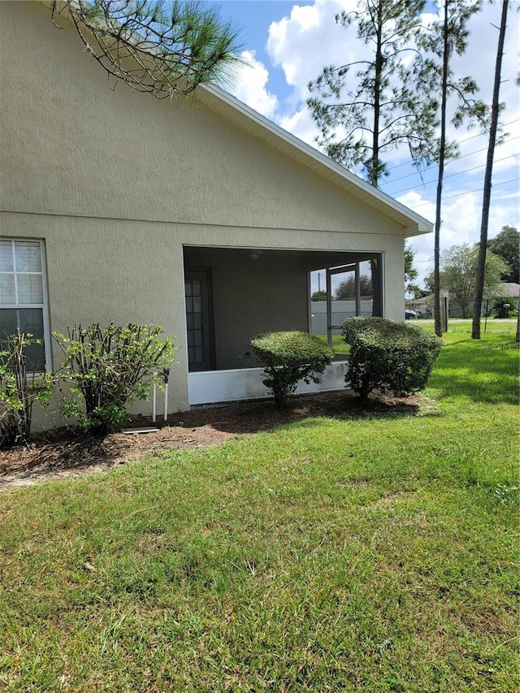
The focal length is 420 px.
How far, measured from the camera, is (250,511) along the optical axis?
327cm

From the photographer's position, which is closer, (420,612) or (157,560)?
(420,612)

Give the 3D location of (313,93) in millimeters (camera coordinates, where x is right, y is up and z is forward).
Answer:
(1833, 8733, 14562)

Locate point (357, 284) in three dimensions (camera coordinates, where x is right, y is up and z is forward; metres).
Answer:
(2.10, 1.34, 9.15)

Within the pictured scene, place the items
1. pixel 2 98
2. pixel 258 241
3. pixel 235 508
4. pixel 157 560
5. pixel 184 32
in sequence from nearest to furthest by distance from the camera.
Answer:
1. pixel 157 560
2. pixel 235 508
3. pixel 184 32
4. pixel 2 98
5. pixel 258 241

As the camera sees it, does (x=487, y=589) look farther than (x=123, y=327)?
No

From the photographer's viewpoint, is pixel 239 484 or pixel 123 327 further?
pixel 123 327

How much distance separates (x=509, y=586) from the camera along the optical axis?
246 centimetres

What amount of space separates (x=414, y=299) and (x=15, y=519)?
6734 cm

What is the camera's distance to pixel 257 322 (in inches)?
439

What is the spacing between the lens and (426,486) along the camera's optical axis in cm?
366

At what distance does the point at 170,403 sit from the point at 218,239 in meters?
2.63

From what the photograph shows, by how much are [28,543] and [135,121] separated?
5.44m

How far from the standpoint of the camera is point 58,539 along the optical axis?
9.53ft

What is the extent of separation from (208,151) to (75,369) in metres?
3.75

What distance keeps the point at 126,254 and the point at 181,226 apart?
3.08 feet

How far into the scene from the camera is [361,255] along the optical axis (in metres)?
8.73

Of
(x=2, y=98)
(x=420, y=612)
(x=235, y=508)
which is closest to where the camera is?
(x=420, y=612)

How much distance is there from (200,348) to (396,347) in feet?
18.2

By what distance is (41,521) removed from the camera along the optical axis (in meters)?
3.14

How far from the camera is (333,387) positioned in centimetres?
796

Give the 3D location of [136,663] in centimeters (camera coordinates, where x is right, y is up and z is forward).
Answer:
(-58, -149, 199)

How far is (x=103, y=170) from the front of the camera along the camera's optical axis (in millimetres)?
5777
